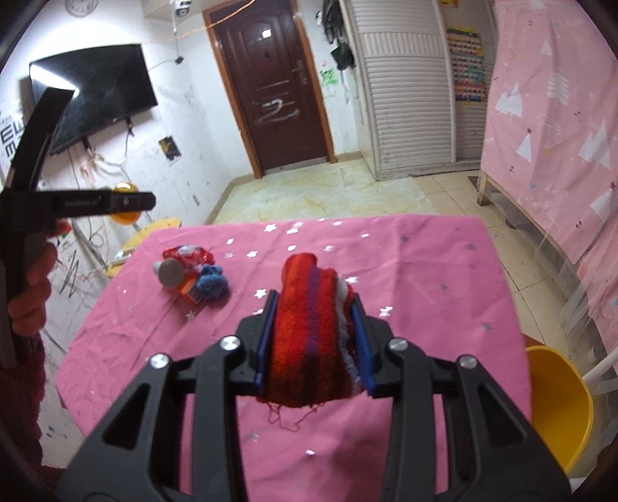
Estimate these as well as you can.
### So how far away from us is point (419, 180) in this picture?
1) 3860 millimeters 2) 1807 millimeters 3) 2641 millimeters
2)

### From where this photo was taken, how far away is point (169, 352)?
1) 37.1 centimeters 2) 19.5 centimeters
2)

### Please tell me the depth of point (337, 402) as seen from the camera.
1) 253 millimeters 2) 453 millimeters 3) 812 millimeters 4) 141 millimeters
4)

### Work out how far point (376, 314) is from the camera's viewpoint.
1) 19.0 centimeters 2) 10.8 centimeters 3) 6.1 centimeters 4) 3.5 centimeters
1)

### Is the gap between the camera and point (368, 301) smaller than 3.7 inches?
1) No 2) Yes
1)

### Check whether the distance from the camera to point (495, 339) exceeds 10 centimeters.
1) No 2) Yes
2)

